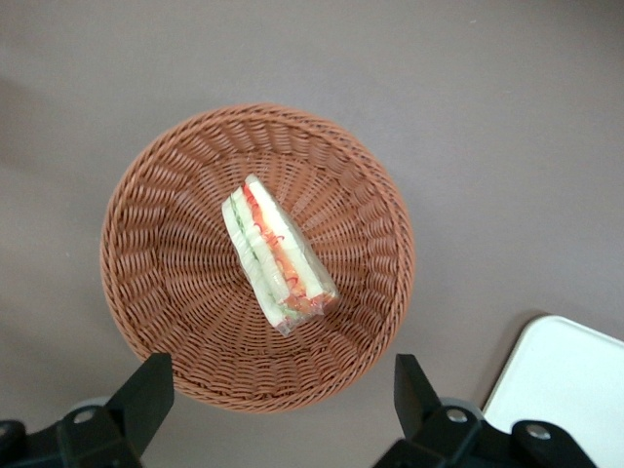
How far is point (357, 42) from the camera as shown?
1.243 ft

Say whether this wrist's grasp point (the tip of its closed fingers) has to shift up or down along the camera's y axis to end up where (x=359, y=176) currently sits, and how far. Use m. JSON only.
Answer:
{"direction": "up", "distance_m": 0.110}

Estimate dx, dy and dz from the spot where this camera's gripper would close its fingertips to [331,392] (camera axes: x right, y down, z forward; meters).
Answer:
(0.029, 0.097, 0.204)

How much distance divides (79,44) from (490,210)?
1.487 feet

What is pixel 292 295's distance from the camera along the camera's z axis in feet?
0.924

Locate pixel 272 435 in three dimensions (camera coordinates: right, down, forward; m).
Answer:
(-0.048, 0.225, 0.431)

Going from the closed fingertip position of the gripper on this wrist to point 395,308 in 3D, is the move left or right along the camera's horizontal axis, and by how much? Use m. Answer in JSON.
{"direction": "right", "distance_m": 0.087}

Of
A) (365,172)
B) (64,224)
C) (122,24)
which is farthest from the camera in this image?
(64,224)

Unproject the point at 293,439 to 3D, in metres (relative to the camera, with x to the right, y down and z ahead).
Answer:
(-0.024, 0.230, 0.432)

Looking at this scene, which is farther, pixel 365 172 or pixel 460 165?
pixel 460 165

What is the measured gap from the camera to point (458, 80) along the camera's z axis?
386 millimetres

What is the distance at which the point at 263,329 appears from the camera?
1.312 ft

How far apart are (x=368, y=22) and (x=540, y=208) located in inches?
10.45

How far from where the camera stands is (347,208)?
38.7 cm

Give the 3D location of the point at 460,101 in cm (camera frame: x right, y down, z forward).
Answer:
(15.1, -14.2, 38.8)

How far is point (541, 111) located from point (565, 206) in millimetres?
104

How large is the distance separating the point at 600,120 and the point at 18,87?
0.597 metres

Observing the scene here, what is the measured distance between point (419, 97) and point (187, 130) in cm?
23.2

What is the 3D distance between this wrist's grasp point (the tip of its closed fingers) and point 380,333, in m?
0.210

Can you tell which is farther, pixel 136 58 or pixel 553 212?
pixel 553 212

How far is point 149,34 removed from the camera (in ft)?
1.224

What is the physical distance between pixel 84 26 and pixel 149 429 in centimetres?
40.5

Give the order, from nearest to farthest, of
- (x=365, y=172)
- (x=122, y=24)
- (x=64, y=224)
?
1. (x=365, y=172)
2. (x=122, y=24)
3. (x=64, y=224)

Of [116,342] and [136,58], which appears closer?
[136,58]

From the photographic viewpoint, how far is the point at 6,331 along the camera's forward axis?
40.8 centimetres

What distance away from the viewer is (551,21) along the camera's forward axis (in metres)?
0.381

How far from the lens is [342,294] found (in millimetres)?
392
